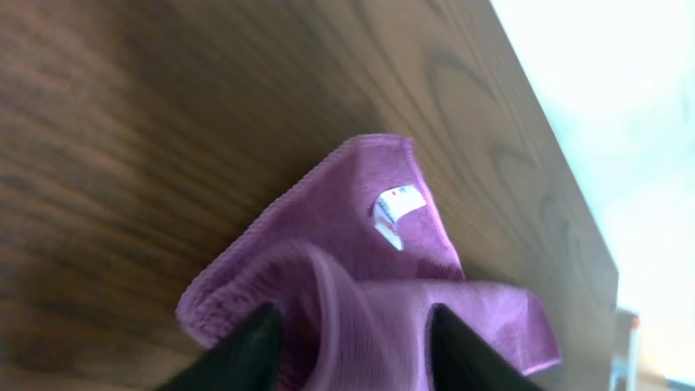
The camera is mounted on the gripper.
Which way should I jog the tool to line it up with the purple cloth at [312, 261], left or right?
I'm going with left.
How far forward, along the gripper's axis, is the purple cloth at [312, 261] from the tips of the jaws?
About 1.1 in along the axis.
